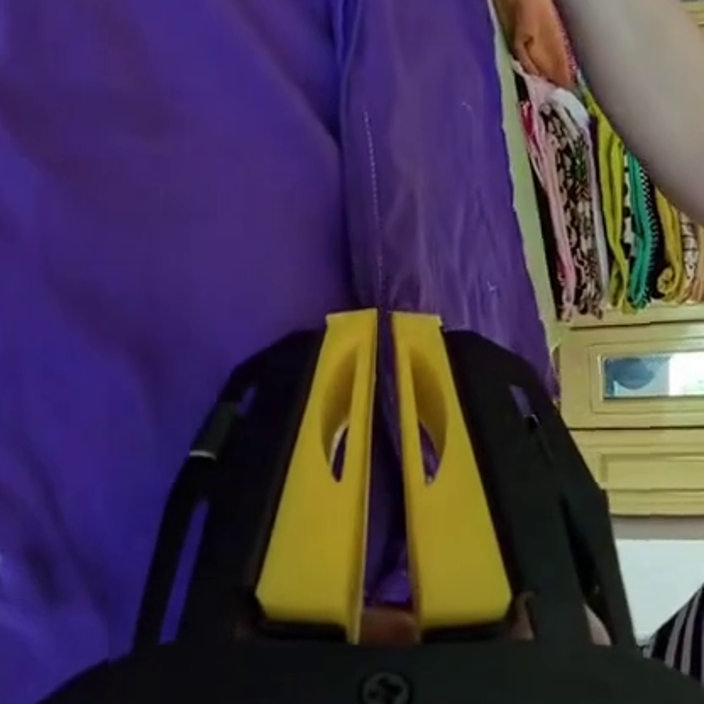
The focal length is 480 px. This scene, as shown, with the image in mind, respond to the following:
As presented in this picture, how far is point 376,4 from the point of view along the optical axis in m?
0.261

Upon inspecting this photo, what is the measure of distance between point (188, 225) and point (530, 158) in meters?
0.820

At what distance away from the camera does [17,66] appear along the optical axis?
4.09 inches

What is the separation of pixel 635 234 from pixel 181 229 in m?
0.888

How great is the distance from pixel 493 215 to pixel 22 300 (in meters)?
0.441

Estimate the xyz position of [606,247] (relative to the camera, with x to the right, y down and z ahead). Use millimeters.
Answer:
(487, -198, 820)

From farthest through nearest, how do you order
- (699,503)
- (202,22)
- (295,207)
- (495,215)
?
(699,503) > (495,215) > (295,207) > (202,22)

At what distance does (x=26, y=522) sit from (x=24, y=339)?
1.93 inches

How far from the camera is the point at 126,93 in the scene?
0.448 ft

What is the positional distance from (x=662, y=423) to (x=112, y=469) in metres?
2.025

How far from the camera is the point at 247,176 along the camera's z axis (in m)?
0.185

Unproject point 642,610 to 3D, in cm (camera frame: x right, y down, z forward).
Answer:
(131.0, 120.4, 175.5)

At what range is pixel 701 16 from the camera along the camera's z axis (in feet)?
3.881

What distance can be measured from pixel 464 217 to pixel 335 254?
19.2 centimetres

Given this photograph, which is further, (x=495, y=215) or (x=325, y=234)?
(x=495, y=215)

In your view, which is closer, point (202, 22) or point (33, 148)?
point (33, 148)

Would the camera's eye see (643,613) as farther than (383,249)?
Yes

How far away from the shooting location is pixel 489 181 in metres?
0.469

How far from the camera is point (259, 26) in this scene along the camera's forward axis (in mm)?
188

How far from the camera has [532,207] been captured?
80.0 centimetres

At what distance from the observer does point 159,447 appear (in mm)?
147

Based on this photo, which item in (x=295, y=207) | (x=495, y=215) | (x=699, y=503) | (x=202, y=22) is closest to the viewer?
(x=202, y=22)

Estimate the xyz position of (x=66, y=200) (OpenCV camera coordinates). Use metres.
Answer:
(-0.085, -0.043, 0.123)
